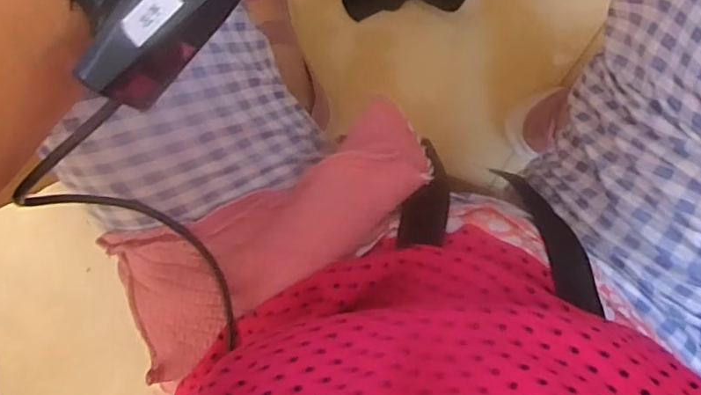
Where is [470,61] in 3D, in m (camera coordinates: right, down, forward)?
(0.173, -0.197, 0.838)

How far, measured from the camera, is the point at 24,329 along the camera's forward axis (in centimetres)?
86.5

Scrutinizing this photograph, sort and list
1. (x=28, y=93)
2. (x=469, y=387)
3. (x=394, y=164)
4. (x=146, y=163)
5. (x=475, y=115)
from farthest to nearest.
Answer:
(x=475, y=115) > (x=394, y=164) > (x=146, y=163) > (x=469, y=387) > (x=28, y=93)

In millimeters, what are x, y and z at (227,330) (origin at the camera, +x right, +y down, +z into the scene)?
(-79, 84, 384)

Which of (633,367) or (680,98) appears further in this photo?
(680,98)

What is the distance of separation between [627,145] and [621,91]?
38 millimetres

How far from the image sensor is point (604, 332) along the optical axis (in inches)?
11.80

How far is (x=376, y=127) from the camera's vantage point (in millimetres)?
413

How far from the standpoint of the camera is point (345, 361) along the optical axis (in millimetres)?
279

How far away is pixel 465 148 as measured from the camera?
2.874 ft

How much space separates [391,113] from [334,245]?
0.109 meters

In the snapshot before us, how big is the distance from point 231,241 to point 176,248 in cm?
3.4

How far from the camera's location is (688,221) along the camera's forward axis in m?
0.357

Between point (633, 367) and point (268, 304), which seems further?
point (268, 304)

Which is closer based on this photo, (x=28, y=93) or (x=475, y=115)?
(x=28, y=93)

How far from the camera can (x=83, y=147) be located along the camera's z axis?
31.3cm

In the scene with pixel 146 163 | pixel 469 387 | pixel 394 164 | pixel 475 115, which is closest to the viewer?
pixel 469 387

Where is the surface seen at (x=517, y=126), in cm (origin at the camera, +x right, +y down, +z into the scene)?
(20.4, -8.8, 71.7)

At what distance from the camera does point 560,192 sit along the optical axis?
0.434m

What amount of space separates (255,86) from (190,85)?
57 mm

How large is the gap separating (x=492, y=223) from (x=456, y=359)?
0.122 meters

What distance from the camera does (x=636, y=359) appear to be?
28.6 centimetres

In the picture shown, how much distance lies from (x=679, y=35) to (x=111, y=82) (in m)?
0.316
